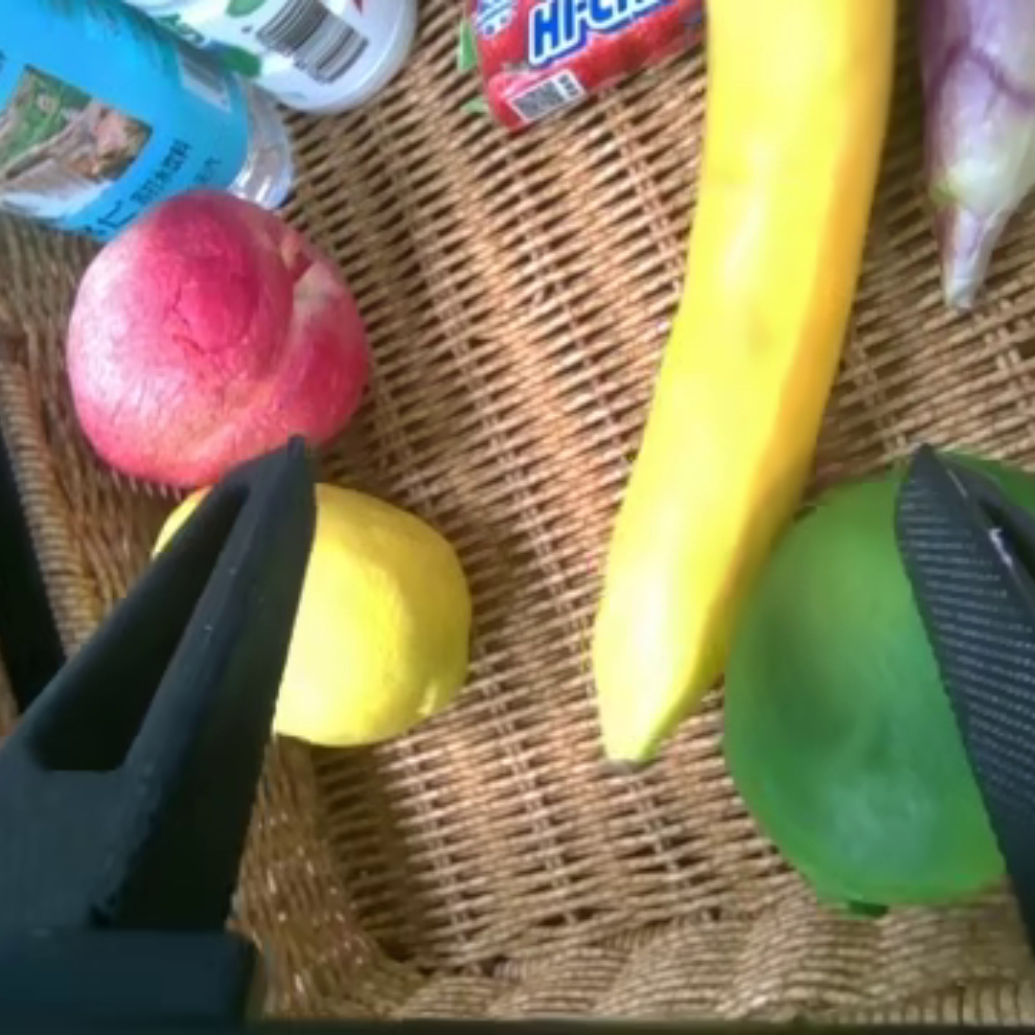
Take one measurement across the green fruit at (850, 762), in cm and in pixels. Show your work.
Actual size ≈ 6.9 cm
Edges: (791, 528), (887, 904)
Size in pixels = √((887 − 791)² + (904 − 528)²) = 388 px
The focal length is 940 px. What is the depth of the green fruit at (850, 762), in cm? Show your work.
Depth = focal length × actual size ÷ size in pixels = 940 × 6.9 ÷ 388 = 16.7 cm
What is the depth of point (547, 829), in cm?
24.2
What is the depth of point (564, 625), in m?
0.240
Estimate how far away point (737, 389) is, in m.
0.187
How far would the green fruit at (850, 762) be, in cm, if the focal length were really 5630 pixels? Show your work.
Depth = focal length × actual size ÷ size in pixels = 5630 × 6.9 ÷ 388 = 100.1 cm
